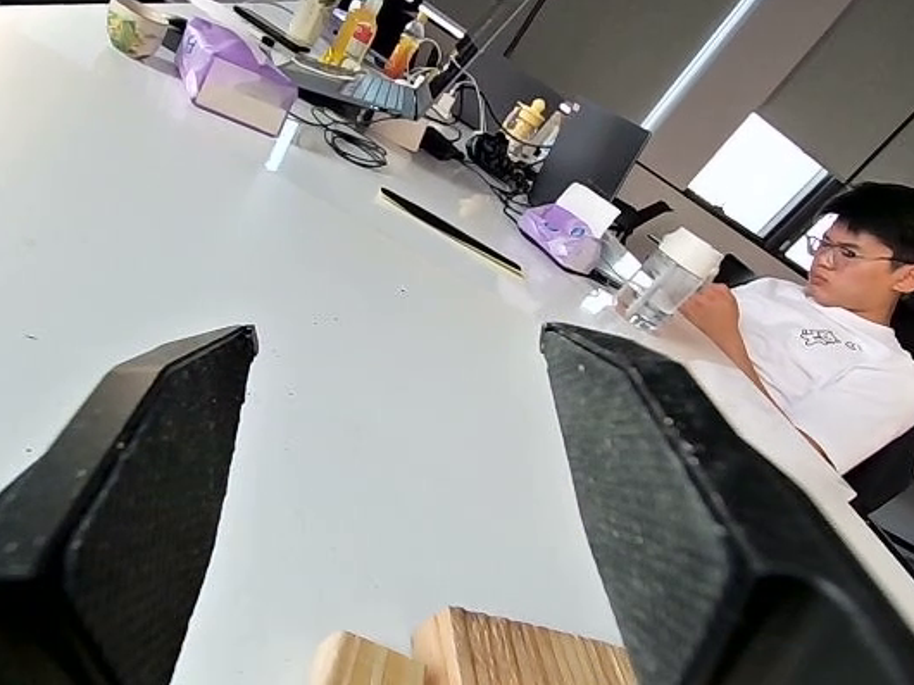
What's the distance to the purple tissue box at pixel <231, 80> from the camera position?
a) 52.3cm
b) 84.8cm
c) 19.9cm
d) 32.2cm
a
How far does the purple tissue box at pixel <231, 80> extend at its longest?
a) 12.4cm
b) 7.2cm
a
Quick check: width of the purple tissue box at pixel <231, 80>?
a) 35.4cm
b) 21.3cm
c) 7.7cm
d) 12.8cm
c
